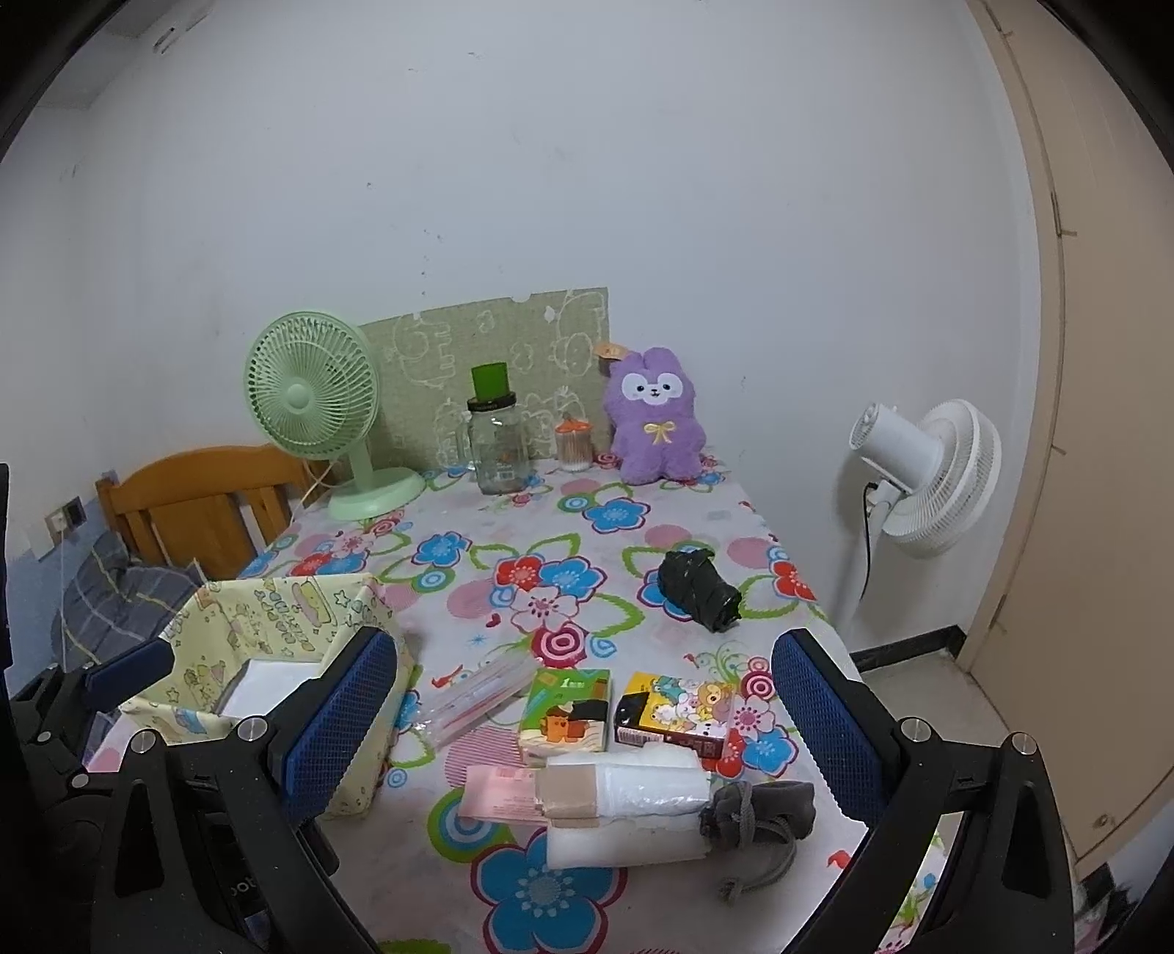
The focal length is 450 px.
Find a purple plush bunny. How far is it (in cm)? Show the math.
Location: (658, 442)
Opposite edges: (614, 423), (693, 410)
Apparent size = sqrt((693 - 614)^2 + (423 - 410)^2) = 80 px
Real size: about 12.0 cm
Depth = focal length * real size / apparent size = 450 * 12.0 / 80 = 67.5 cm
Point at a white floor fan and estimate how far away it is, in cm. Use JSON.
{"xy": [939, 465], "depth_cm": 56.8}
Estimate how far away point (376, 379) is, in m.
0.549
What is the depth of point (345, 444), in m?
0.577
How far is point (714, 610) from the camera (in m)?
0.354
